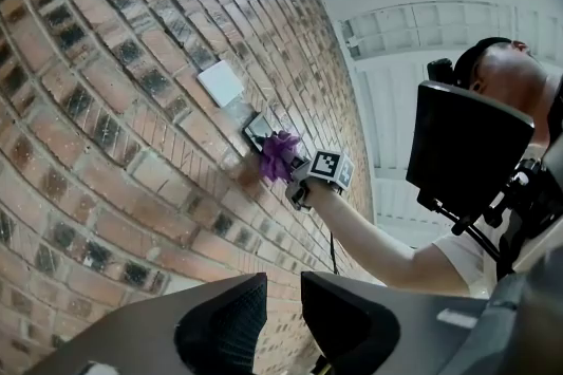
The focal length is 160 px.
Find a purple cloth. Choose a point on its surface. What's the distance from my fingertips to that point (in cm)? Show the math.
Where the fingertips would meet: pixel (288, 260), depth ~ 11.0 cm
Purple cloth: pixel (279, 152), depth ~ 44.0 cm
Forward = object depth - fingertip depth = 44.0 - 11.0 = 33.0 cm
Right of the fingertips ~ -0.2 cm
Down from the fingertips ~ -15.1 cm
Distance = sqrt(forward**2 + right**2 + down**2) = sqrt(33.0**2 + (-0.2)**2 + (-15.1)**2) = 36.3 cm
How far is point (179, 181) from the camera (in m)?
0.283
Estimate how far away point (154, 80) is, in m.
0.219
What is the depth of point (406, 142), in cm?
148.9
